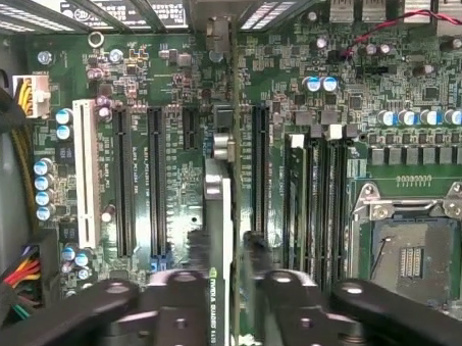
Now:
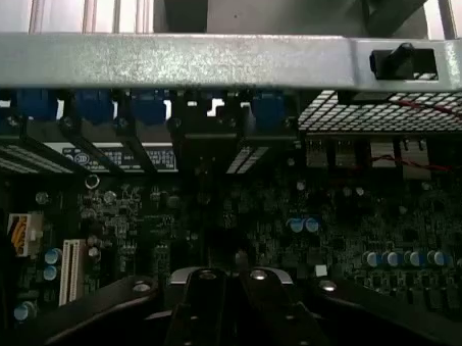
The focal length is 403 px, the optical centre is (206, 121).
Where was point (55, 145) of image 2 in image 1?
[49, 0]
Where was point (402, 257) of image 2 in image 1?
[418, 116]
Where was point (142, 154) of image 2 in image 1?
[147, 9]
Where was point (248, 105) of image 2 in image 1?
out of view
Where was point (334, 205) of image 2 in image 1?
[354, 63]
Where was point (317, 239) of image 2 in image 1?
[334, 97]
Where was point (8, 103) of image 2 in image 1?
out of view
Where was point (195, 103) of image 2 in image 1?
out of view
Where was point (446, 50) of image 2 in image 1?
out of view
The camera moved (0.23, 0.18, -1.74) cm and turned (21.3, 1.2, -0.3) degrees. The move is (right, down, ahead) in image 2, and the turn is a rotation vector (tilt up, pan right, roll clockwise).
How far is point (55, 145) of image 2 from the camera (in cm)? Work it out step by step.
Same point in image 1: (49, 0)
Lens distortion: small
Without the rotation = (49, 0) rotated by (-21.3, -1.2, 0.3) degrees = (46, 152)
Shift in x = 46 - 55 = -9 px, too small to triangulate
Depth: about 16.9 cm
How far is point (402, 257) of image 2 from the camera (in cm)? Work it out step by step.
Same point in image 1: (418, 116)
Lens distortion: small
Without the rotation = (418, 116) rotated by (-21.3, -1.2, 0.3) degrees = (421, 273)
Shift in x = 421 - 402 = 19 px
Pixels from centre = 421 - 206 = 215 px
Depth = (focal length * move right - pixels from centre * move ahead) / shift = (403 * 0.23 - 215 * (-1.74)) / 19 = (92.69 - (-374.1)) / 19 = 466.79 / 19 = 24.6 cm
